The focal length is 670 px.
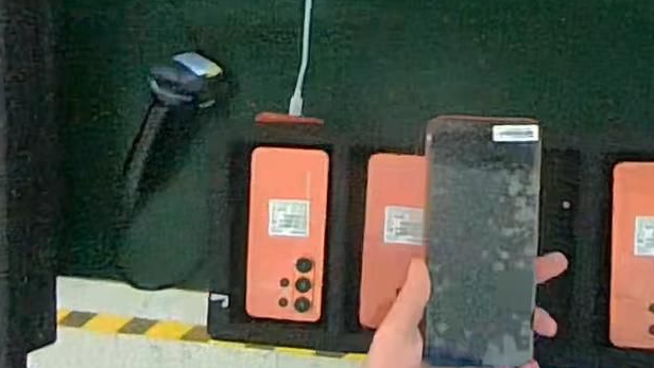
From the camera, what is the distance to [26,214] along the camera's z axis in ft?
2.466

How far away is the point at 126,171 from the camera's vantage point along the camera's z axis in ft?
2.592

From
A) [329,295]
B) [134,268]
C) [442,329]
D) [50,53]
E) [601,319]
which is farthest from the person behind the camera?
[134,268]

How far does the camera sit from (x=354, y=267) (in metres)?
0.649

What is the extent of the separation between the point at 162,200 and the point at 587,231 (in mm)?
483

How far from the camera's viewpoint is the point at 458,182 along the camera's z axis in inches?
17.83

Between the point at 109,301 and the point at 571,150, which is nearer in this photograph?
the point at 571,150

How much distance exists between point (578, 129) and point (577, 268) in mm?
128

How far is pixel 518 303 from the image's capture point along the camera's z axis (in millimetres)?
452

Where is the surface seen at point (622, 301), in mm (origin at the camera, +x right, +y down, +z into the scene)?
(269, 107, 597)

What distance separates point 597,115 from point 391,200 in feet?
0.675

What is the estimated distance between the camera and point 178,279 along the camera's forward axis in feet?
2.766

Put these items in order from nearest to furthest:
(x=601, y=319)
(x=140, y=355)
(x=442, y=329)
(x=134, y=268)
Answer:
(x=442, y=329)
(x=601, y=319)
(x=134, y=268)
(x=140, y=355)

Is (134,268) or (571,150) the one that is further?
(134,268)

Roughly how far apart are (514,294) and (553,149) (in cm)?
21.3

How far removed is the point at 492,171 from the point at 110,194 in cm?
49.4

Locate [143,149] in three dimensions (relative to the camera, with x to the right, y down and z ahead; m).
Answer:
(-0.211, -0.040, 0.790)

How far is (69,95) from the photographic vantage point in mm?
752

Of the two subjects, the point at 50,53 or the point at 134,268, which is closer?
the point at 50,53

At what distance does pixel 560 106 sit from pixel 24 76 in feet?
1.794

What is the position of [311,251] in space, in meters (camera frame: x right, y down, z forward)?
(-0.015, 0.067, 0.662)

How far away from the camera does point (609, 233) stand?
1.977 ft

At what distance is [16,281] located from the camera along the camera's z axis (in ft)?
2.469
